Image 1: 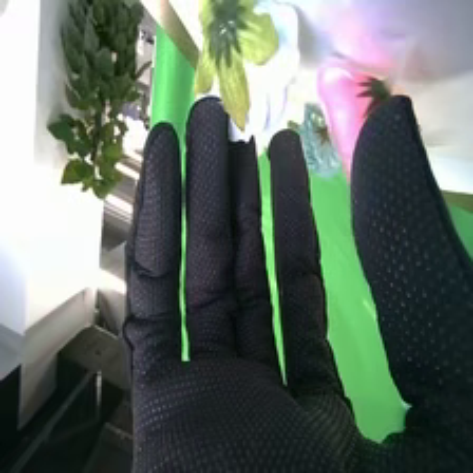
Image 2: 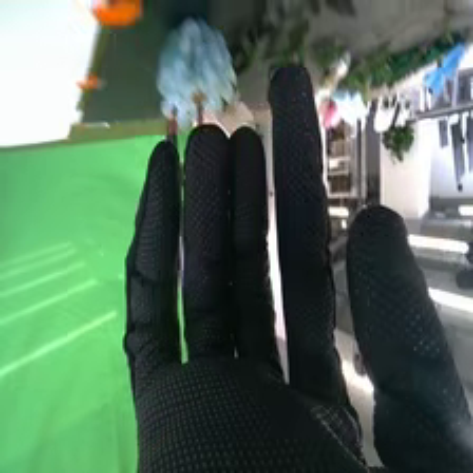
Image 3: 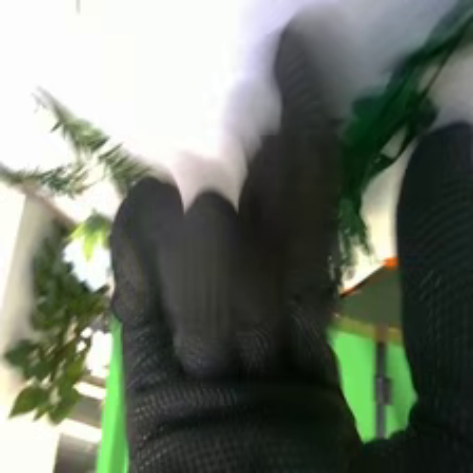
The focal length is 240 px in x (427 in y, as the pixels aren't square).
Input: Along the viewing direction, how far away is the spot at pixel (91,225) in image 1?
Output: The spot at pixel (91,225) in image 1 lies at roughly 10.9 feet from the camera.
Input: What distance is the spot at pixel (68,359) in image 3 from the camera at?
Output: The spot at pixel (68,359) in image 3 appears at a camera distance of 8.7 feet.
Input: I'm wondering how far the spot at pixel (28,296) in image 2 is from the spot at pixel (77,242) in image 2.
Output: In the real scene, the spot at pixel (77,242) in image 2 and the spot at pixel (28,296) in image 2 are separated by 0.7 feet, point to point.
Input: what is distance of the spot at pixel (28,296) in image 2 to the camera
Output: Measured from the camera, the spot at pixel (28,296) in image 2 is 3.2 feet away.
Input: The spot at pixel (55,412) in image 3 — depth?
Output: The scene depth at the spot at pixel (55,412) in image 3 is 8.2 feet.
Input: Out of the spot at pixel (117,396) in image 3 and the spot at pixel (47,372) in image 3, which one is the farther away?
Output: Of the spot at pixel (117,396) in image 3 and the spot at pixel (47,372) in image 3, the more remote from the camera is the spot at pixel (47,372) in image 3.
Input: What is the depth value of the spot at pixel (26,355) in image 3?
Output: The camera is separated from the spot at pixel (26,355) in image 3 by 8.0 feet.
